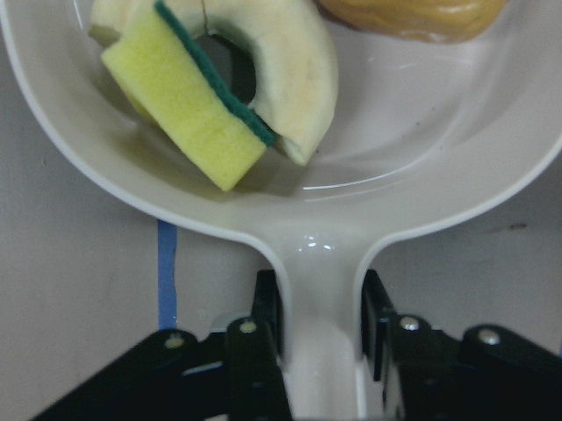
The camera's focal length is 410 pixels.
Can you see whether the spot at pixel (227, 223) or the spot at pixel (10, 84) is farther from the camera?
Answer:
The spot at pixel (10, 84).
how far away is the spot at pixel (30, 62) from the camera in this shot
Report lengths in millimetres.
Answer:
140 millimetres.
Please give distance of the spot at pixel (165, 57) from the spot at pixel (418, 279). Report lengths in millimetres.
Answer:
169 millimetres.
Is the spot at pixel (235, 224) in excess of 300 millimetres from the lens? (yes/no)
Answer:
No.
In this picture, how far from the camera is the spot at pixel (165, 57) in millimetres?
Answer:
138 millimetres.
distance camera the spot at pixel (25, 274)
Report lengths in millimetres.
Answer:
205 millimetres.
